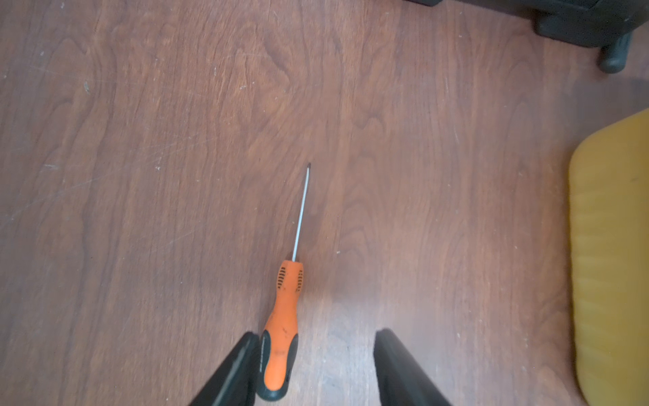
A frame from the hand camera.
measured fingertip distance to the small orange screwdriver @ [284, 316] (millimetres):
65
